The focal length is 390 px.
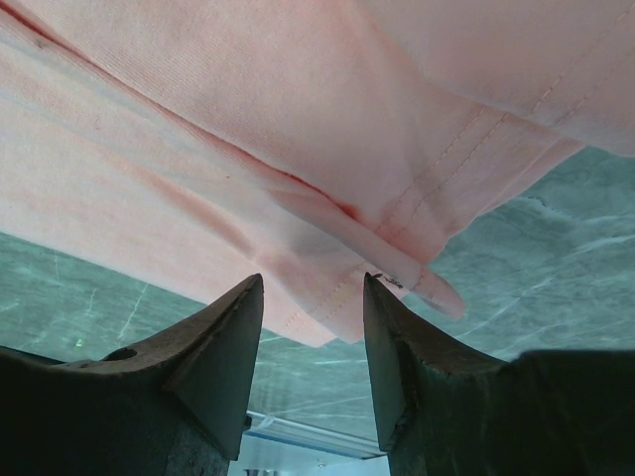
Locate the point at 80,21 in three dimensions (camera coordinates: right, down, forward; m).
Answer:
(-0.056, -0.049, 0.088)

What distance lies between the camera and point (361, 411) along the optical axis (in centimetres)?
35.2

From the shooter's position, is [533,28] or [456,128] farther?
[456,128]

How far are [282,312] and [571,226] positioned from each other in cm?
13.0

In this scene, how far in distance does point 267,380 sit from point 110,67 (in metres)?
0.258

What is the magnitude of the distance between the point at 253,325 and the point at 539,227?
11.5 cm

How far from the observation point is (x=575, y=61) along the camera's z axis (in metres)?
0.082

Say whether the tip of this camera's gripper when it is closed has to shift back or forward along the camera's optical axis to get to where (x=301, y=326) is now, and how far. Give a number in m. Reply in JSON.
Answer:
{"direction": "forward", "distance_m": 0.047}

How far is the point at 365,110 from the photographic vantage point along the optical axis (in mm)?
108

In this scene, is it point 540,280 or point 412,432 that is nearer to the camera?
point 412,432

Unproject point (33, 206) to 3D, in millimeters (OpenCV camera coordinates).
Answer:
(-117, -12, 154)

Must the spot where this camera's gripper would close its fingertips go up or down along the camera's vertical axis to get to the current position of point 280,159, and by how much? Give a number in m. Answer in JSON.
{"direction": "up", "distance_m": 0.041}

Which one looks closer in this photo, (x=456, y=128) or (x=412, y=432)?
(x=412, y=432)

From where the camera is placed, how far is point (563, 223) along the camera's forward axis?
149mm

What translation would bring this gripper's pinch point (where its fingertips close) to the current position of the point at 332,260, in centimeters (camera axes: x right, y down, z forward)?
(0.8, -0.9, 1.0)

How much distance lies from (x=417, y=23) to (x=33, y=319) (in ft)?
0.906

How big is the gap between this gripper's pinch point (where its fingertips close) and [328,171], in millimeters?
49

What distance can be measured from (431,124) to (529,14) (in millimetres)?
35

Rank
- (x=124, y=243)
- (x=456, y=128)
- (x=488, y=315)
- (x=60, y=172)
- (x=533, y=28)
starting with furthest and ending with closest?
(x=488, y=315) > (x=124, y=243) > (x=60, y=172) > (x=456, y=128) > (x=533, y=28)

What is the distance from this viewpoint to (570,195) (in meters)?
0.138

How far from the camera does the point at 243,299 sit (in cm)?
11.7

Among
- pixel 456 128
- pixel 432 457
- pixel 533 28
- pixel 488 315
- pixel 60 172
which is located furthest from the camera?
pixel 488 315

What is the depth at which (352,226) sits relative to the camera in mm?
126

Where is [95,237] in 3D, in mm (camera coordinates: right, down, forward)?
(-98, 1, 165)

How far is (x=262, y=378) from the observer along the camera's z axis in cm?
30.1

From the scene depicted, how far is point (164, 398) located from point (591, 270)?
0.181 meters

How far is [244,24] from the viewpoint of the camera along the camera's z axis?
0.298 ft
